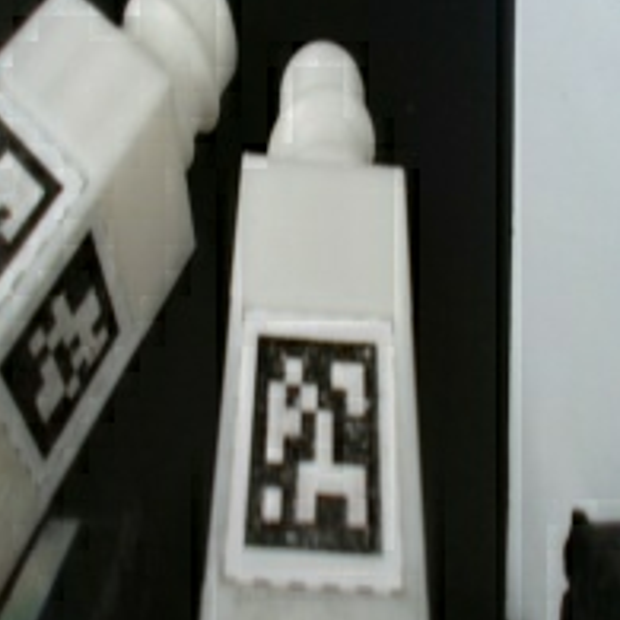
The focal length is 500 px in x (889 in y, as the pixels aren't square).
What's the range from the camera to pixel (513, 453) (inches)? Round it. 4 inches
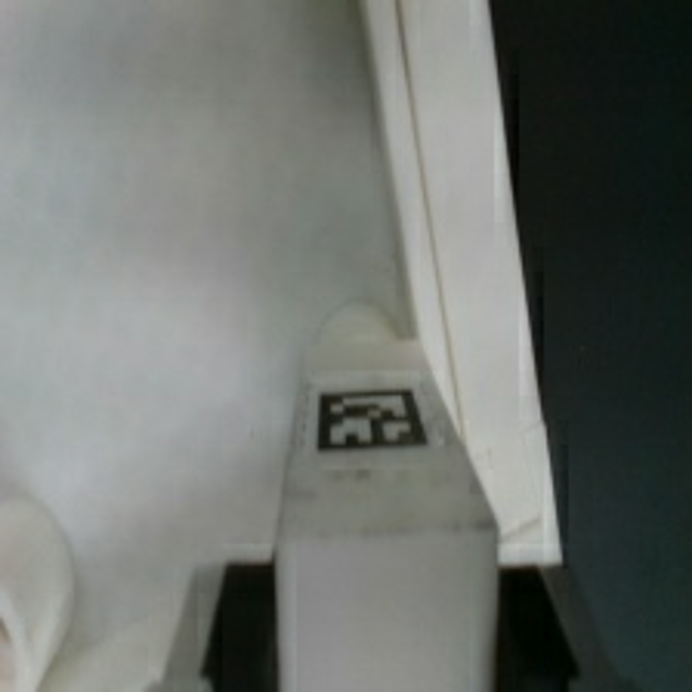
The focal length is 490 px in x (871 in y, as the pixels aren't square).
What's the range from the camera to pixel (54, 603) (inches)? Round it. 6 inches
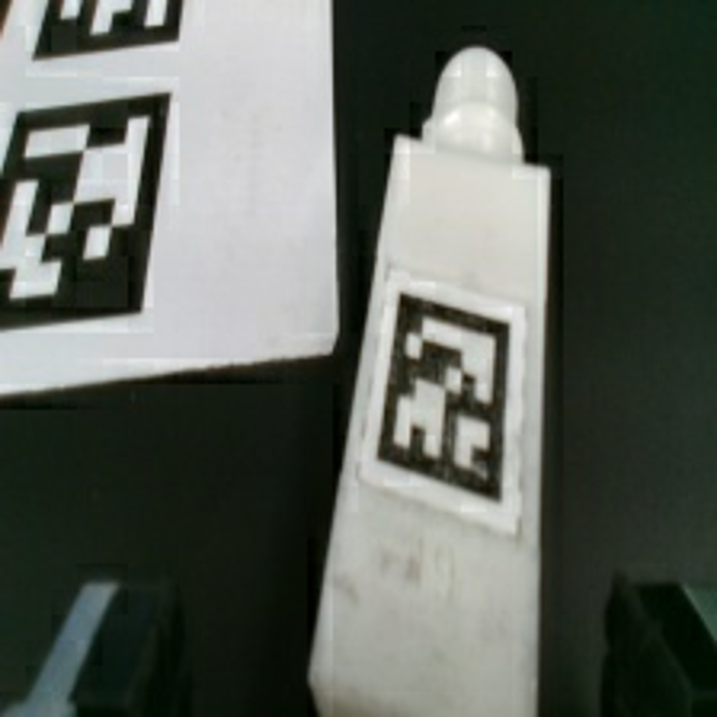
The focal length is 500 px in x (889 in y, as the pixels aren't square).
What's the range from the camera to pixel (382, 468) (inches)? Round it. 3 inches
